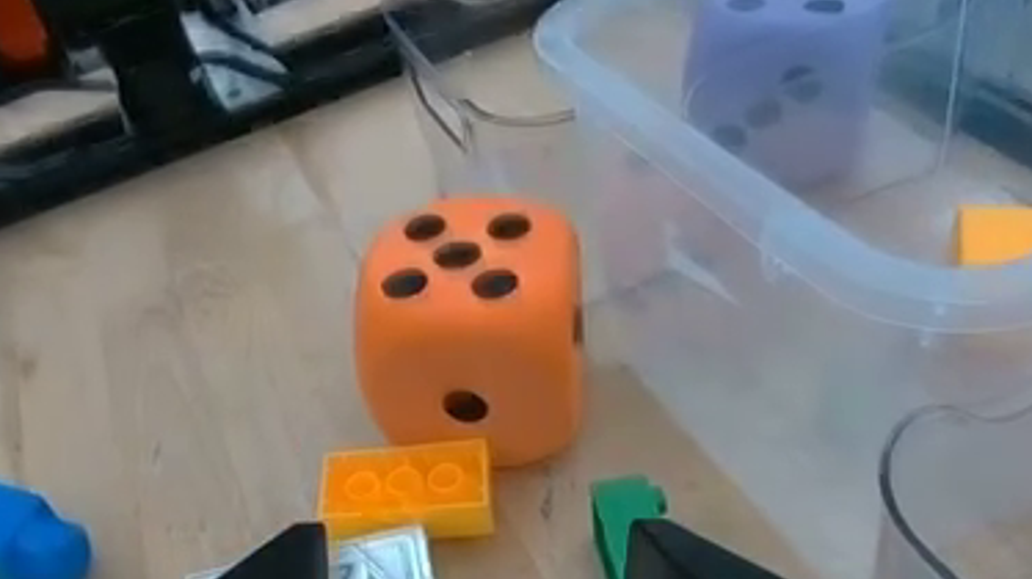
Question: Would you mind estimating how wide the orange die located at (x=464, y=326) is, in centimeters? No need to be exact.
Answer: Around 8 cm

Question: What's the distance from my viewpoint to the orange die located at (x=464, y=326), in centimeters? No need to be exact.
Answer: Around 31 cm

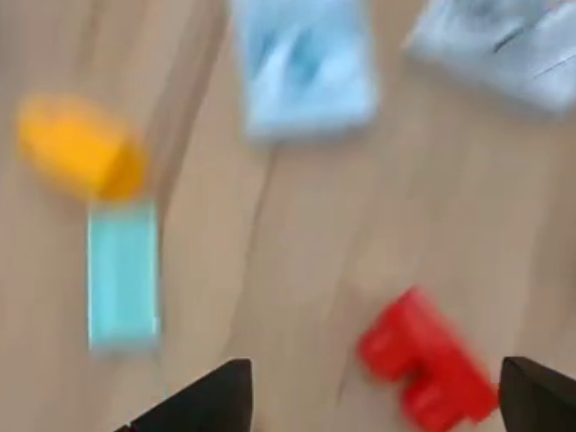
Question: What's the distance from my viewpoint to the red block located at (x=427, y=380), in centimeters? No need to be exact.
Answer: Around 23 cm

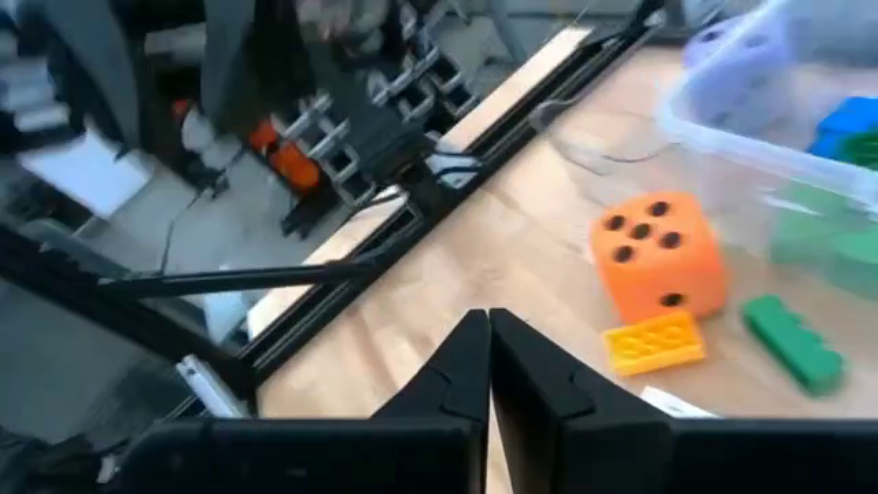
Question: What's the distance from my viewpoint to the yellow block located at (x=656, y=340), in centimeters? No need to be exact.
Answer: Around 34 cm

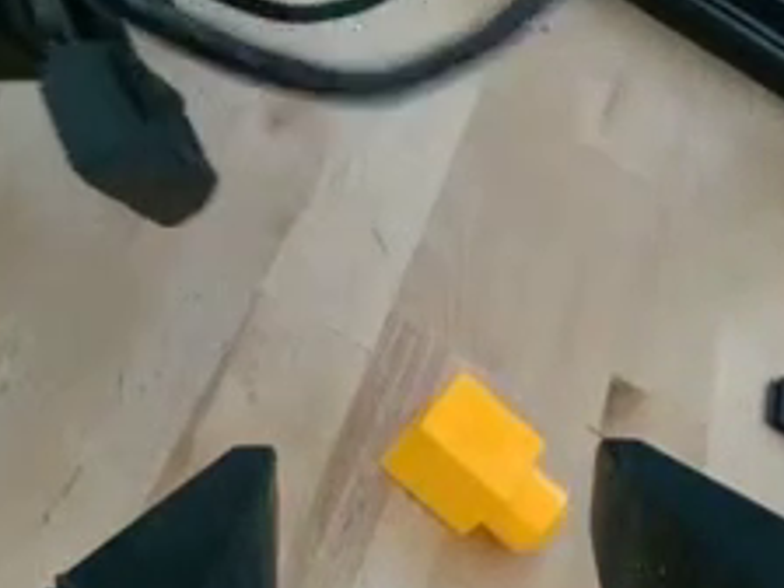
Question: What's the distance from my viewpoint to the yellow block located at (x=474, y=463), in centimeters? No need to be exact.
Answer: Around 36 cm

